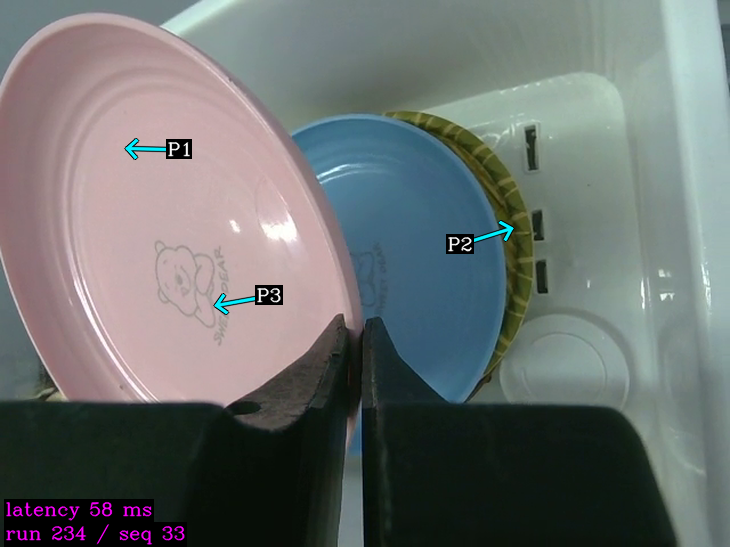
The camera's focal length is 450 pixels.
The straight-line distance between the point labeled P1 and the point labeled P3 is 7.4 cm.
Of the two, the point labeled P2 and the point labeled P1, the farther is the point labeled P2.
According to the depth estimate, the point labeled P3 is 18.6 cm from the camera.
